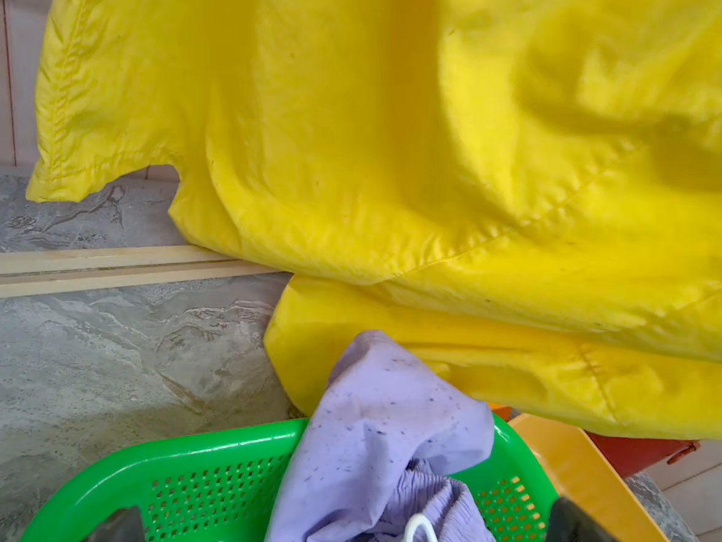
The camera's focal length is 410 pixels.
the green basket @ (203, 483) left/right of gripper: left
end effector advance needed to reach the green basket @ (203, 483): 12 cm
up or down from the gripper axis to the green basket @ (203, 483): down
